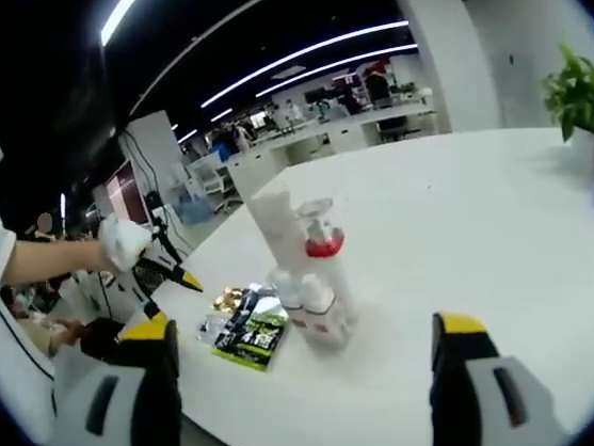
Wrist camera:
The spot at 164,136 is how far from the camera? In inches, please. Format: JSON
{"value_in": 151.8}
The spot at 258,364 is how far from the camera? In inches, please. Format: JSON
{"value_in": 10.1}
The spot at 452,231 is how far from the camera? In inches, please. Format: JSON
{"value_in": 13.1}
The spot at 230,184 is how far from the camera? In inches, please. Format: JSON
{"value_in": 137.3}
The spot at 265,290 is how far from the camera? In inches, please. Format: JSON
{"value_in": 15.5}
The spot at 318,164 is how far from the camera? In inches, please. Format: JSON
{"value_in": 42.8}
